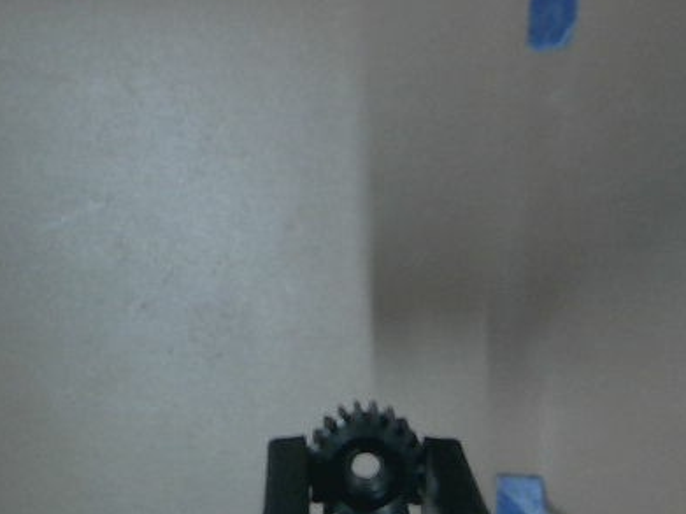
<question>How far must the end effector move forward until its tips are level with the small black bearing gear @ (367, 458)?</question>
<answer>0.3 inches</answer>
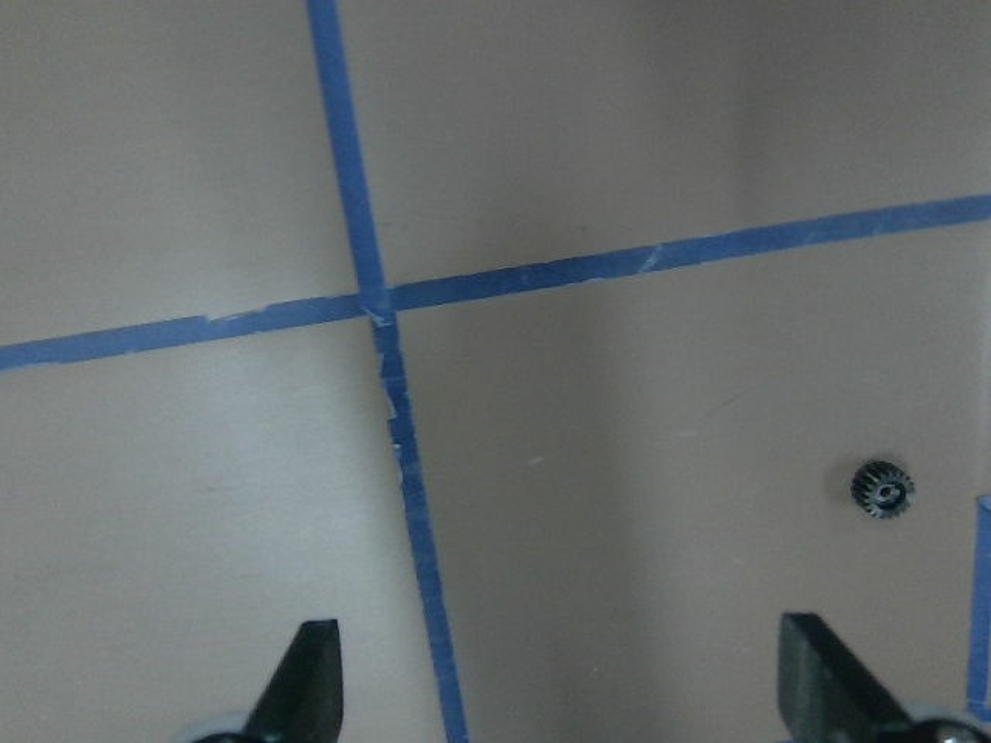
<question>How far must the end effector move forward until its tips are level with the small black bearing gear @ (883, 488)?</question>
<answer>5.5 inches</answer>
